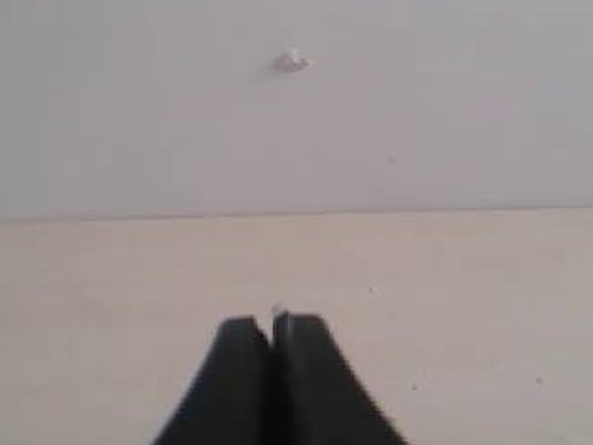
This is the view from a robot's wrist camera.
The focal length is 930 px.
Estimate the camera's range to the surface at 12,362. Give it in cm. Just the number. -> 52.8
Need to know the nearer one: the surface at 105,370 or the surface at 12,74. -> surface at 105,370
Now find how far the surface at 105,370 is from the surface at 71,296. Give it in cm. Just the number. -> 8.6
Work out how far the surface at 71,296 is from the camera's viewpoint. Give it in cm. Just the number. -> 59.8
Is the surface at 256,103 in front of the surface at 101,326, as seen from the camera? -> No
